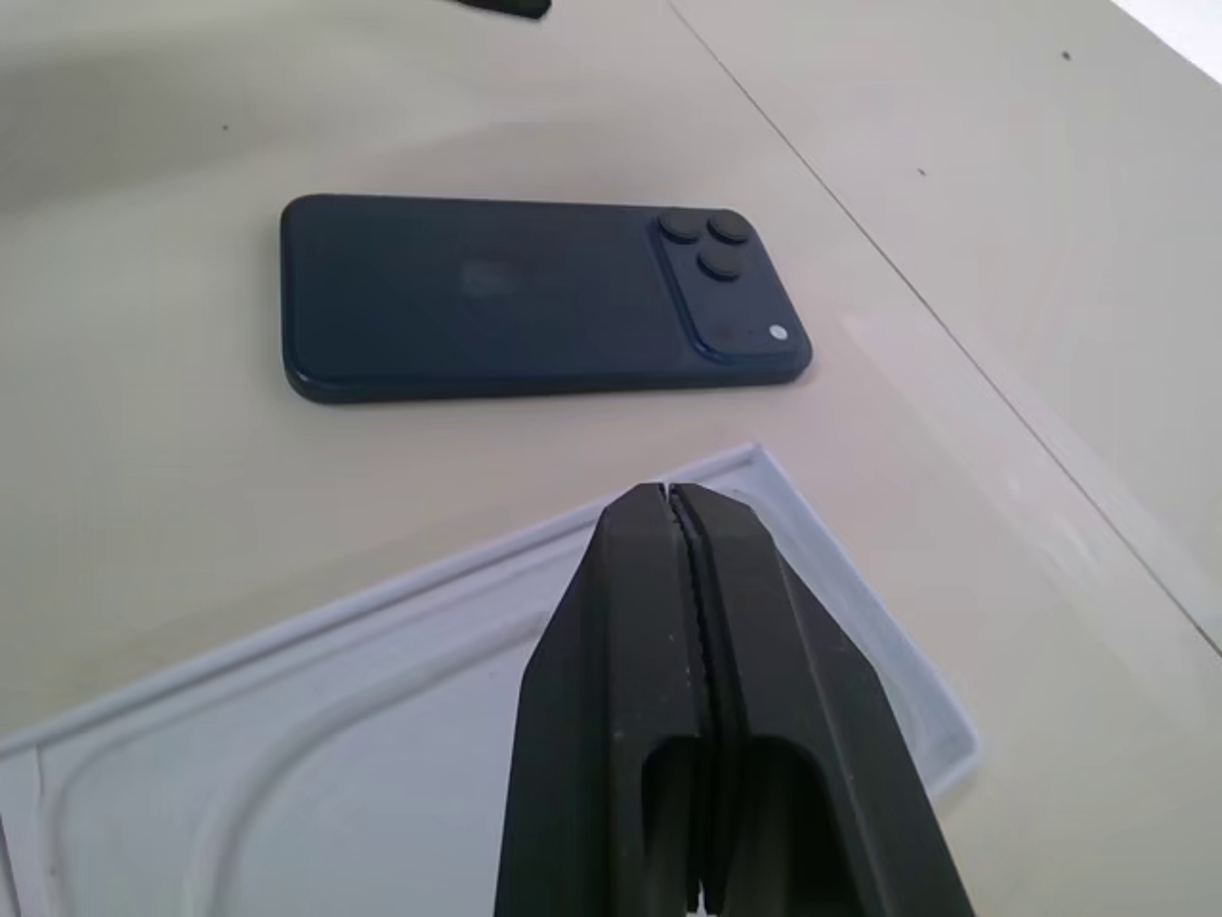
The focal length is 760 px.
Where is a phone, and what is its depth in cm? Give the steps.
Pixel: (447, 276)
Edges: (283, 298), (787, 298)
Size in the image = 787 − 283 = 504 px
True size ≈ 15.4 cm
Distance = focal length × true size ÷ size in the image = 760 × 15.4 ÷ 504 = 23.2 cm
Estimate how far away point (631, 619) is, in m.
0.066
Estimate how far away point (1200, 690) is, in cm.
21.3
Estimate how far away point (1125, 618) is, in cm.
22.2
